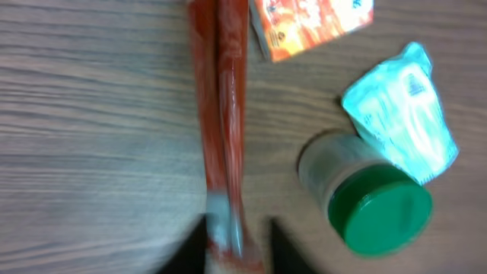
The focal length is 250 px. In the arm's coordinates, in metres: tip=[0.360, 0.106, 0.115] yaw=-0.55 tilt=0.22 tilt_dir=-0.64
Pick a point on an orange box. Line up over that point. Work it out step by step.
Orange box: pixel (297, 23)
Spot straight below the gripper: (209, 116)
Error right in the image ≈ 0.055 m
Error up in the image ≈ 0.069 m
Image right, in the arm's axes = (cos(yaw), sin(yaw)) = (cos(-0.55), sin(-0.55)) = (0.853, -0.523)
Image up, in the arm's axes = (-sin(yaw), cos(yaw)) = (0.523, 0.853)
Move = error right × image right + error up × image up = 0.055 × (0.853, -0.523) + 0.069 × (0.523, 0.853) = (0.083, 0.030) m
Target = tip + move = (0.360, 0.106) + (0.083, 0.030) = (0.443, 0.136) m
Length of the move = √(0.083² + 0.030²) = 0.088 m
Lined up before the move (within 0.02 m)? 0.088 ≥ 0.02, so no
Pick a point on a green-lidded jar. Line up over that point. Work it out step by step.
Green-lidded jar: pixel (376, 205)
Spot straight below the gripper: (209, 116)
Error right in the image ≈ 0.096 m
Error up in the image ≈ -0.035 m
Image right, in the arm's axes = (cos(yaw), sin(yaw)) = (cos(-0.55), sin(-0.55)) = (0.853, -0.523)
Image up, in the arm's axes = (-sin(yaw), cos(yaw)) = (0.523, 0.853)
Move = error right × image right + error up × image up = 0.096 × (0.853, -0.523) + (-0.035) × (0.523, 0.853) = (0.064, -0.080) m
Target = tip + move = (0.360, 0.106) + (0.064, -0.080) = (0.424, 0.026) m
Length of the move = √(0.064² + (-0.080)²) = 0.102 m
Lined up before the move (within 0.02 m)? 0.102 ≥ 0.02, so no
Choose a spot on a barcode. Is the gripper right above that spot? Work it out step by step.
Barcode: pixel (416, 88)
Spot straight below the gripper: (209, 116)
Error right in the image ≈ 0.168 m
Error up in the image ≈ 0.021 m
Image right, in the arm's axes = (cos(yaw), sin(yaw)) = (cos(-0.55), sin(-0.55)) = (0.853, -0.523)
Image up, in the arm's axes = (-sin(yaw), cos(yaw)) = (0.523, 0.853)
Move = error right × image right + error up × image up = 0.168 × (0.853, -0.523) + 0.021 × (0.523, 0.853) = (0.154, -0.070) m
Target = tip + move = (0.360, 0.106) + (0.154, -0.070) = (0.514, 0.036) m
Length of the move = √(0.154² + (-0.070)²) = 0.169 m
Lined up (within 0.02 m)? 0.169 ≥ 0.02, so no
